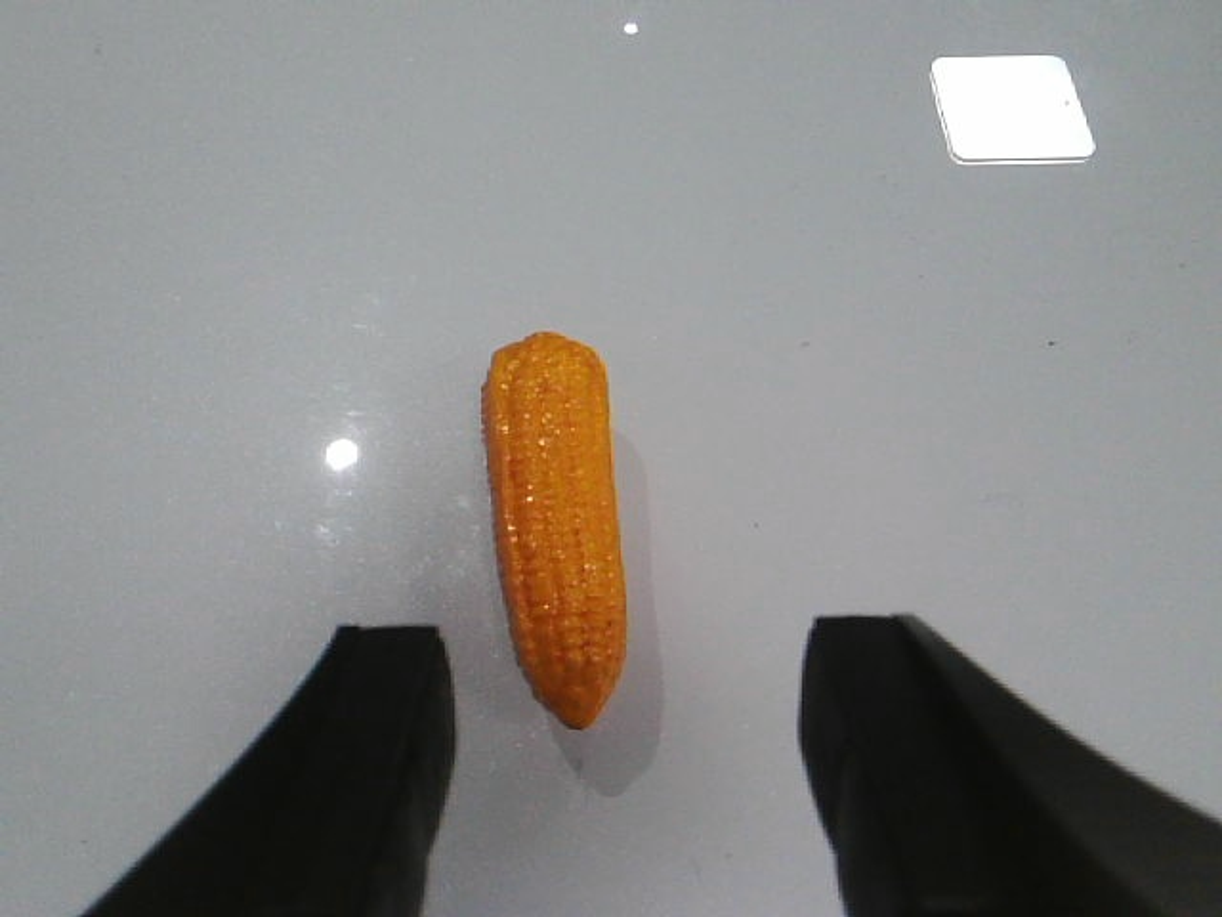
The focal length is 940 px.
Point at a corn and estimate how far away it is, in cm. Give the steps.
Location: (545, 392)
Edges: (539, 333), (573, 727)
Span in pixels = sqrt((573 - 539)^2 + (727 - 333)^2) = 395 px
Real span ≈ 13.3 cm
Distance from the camera = focal length * real span / span in pixels = 940 * 13.3 / 395 = 31.7 cm
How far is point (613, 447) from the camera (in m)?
0.358
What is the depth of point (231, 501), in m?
0.346
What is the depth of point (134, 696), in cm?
31.1
